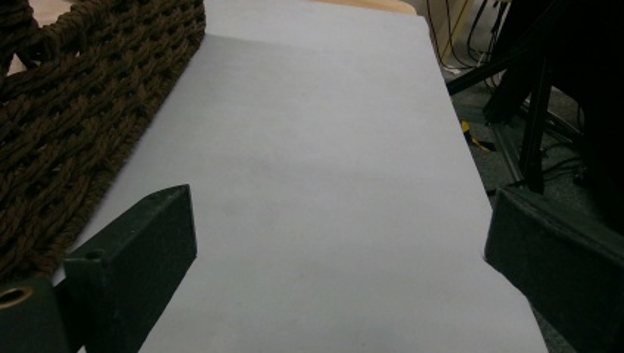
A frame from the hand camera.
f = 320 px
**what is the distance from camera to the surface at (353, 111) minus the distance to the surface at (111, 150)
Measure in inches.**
roughly 2.9 in

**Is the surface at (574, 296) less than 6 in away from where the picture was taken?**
yes

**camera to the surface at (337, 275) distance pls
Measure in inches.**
roughly 6.1 in

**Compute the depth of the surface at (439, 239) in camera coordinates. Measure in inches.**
roughly 6.8 in

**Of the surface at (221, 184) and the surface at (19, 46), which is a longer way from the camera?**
the surface at (221, 184)

